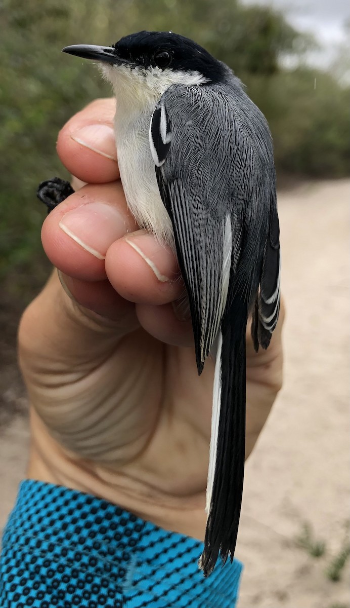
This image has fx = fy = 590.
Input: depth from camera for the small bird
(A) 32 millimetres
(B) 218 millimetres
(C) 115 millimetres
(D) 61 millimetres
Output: C
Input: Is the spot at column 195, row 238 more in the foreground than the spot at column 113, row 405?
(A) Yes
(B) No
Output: A
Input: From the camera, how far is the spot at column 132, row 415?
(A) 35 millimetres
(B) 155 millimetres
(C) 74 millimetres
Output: B
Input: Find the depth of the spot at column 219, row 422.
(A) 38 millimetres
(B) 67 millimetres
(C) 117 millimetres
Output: C
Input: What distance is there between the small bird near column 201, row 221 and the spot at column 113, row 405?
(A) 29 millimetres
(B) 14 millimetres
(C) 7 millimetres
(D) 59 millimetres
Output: D
